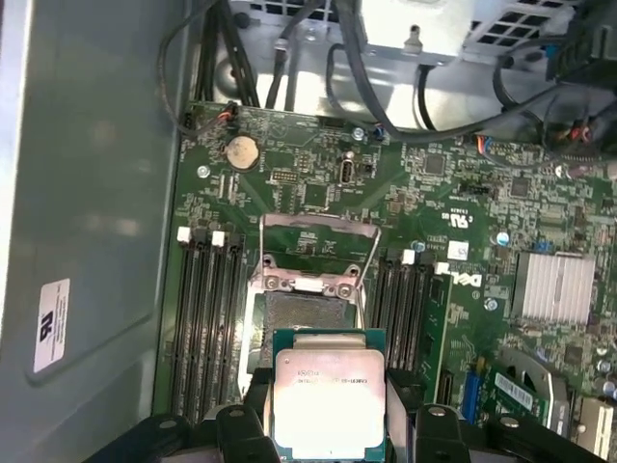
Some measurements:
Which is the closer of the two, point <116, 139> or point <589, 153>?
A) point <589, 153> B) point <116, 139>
B
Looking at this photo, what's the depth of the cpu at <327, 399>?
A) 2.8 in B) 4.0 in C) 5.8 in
C
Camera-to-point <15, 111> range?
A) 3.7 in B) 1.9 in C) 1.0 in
A
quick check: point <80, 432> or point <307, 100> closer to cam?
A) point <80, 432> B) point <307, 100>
A
